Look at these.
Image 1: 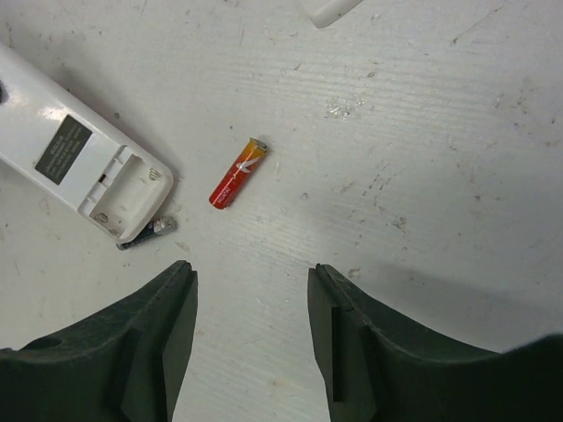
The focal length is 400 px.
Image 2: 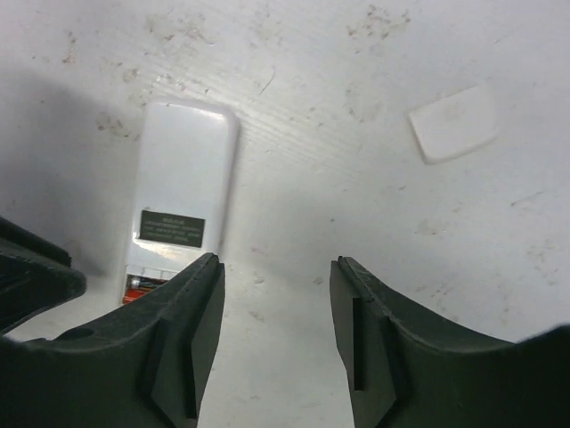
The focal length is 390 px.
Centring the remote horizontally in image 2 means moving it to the right.
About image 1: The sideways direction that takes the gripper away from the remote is right.
